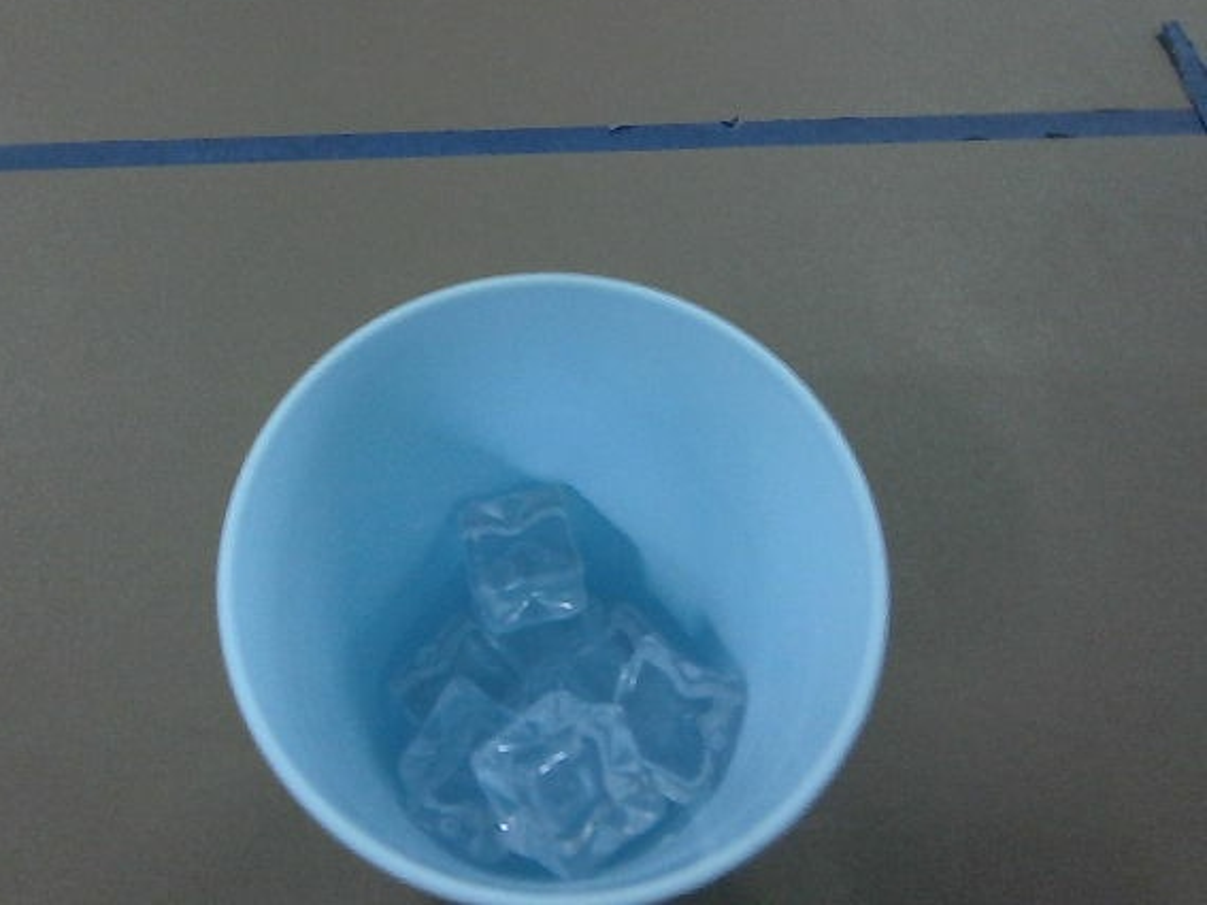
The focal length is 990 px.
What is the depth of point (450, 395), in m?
0.15
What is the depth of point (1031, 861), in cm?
17.5
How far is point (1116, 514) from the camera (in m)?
0.21
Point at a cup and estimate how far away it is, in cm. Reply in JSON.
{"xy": [607, 388], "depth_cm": 14.8}
